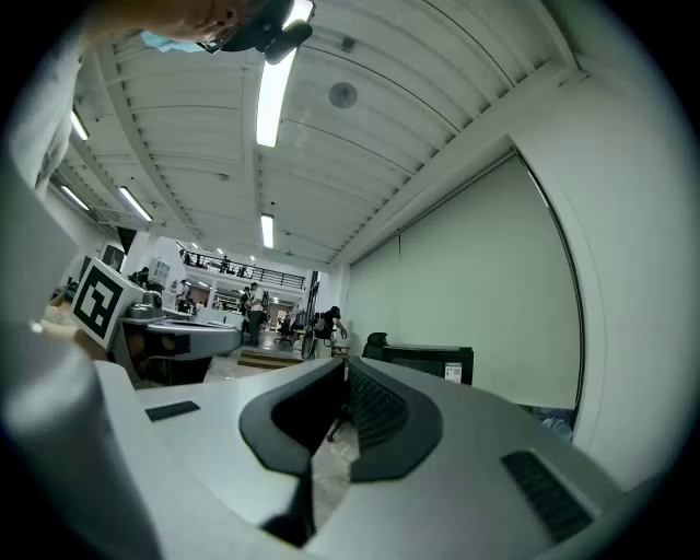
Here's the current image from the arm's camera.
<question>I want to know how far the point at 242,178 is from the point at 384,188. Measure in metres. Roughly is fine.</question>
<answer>Roughly 2.04 metres in a straight line.</answer>
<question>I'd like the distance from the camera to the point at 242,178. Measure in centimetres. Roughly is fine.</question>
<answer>Somewhere near 192 centimetres.</answer>
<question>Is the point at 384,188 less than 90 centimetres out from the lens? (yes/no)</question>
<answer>No.</answer>
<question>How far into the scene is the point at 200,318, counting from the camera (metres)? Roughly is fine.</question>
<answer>Close to 3.19 metres.</answer>
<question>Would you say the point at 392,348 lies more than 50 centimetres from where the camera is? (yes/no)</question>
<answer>Yes.</answer>
